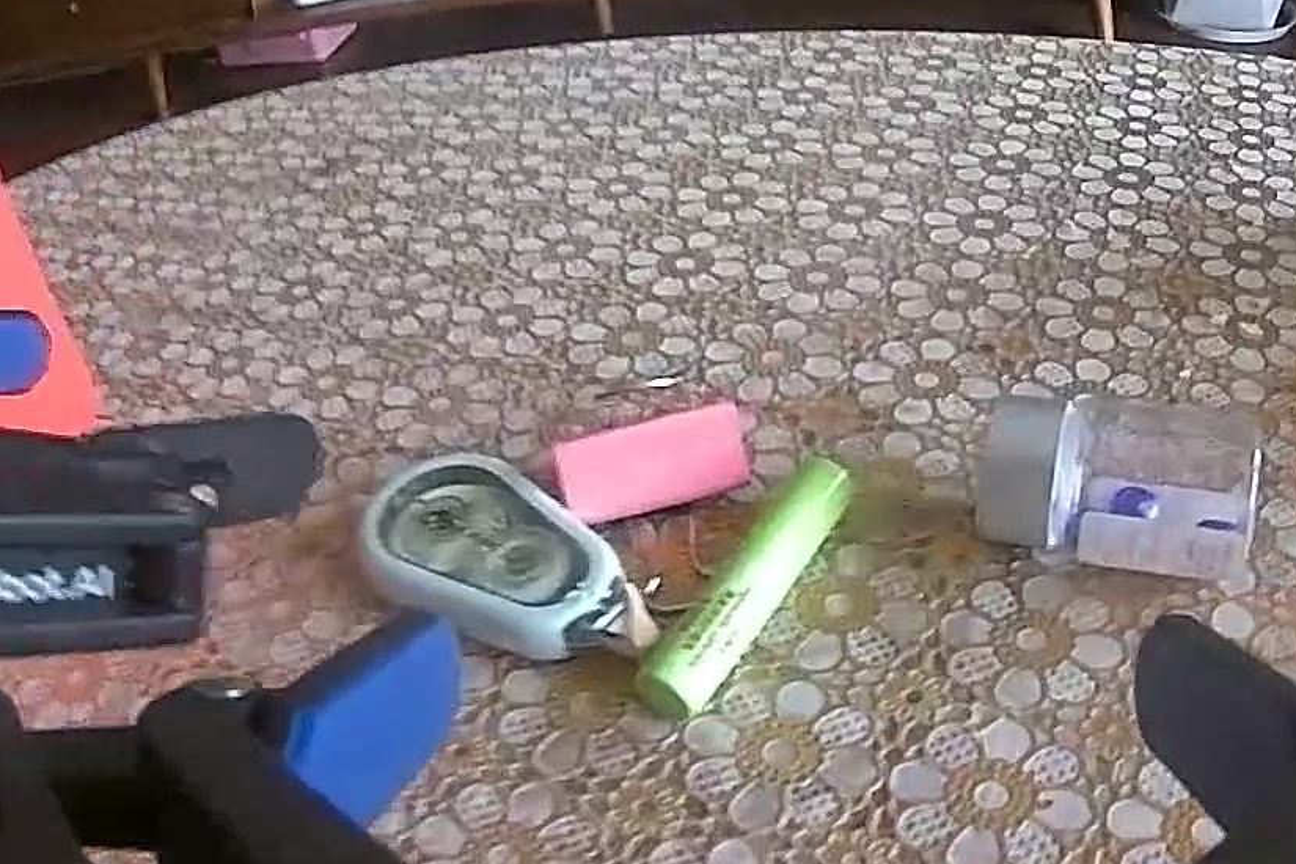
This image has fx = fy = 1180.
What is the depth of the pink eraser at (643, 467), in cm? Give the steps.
Real span ~ 5.2 cm
Opposite edges: (557, 489), (745, 443)
Span in pixels = sqrt((745 - 557)**2 + (489 - 443)**2) = 194 px
Depth = focal length * real span / span in pixels = 1180 * 5.2 / 194 = 31.6 cm
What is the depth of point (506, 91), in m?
0.552
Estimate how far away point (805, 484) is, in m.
0.299
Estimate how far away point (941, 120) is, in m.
0.490
